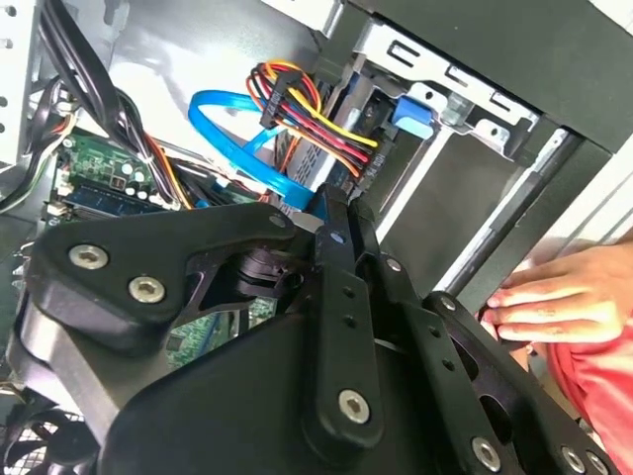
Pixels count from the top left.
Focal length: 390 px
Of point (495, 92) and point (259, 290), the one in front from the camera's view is point (259, 290).
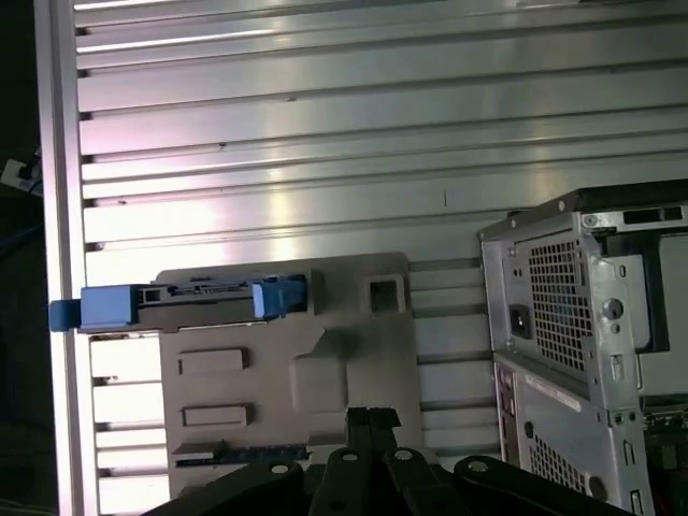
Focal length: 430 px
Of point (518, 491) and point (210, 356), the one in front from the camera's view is point (518, 491).
